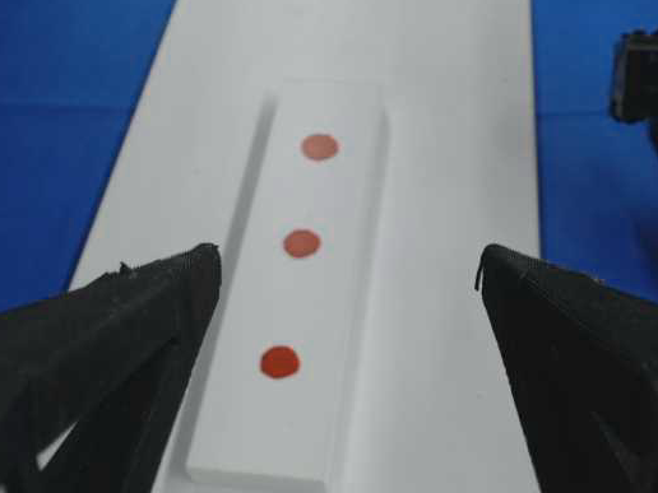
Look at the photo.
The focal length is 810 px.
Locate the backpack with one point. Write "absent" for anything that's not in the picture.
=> absent
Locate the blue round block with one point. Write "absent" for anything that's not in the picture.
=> absent
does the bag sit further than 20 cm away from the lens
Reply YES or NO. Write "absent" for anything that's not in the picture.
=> absent
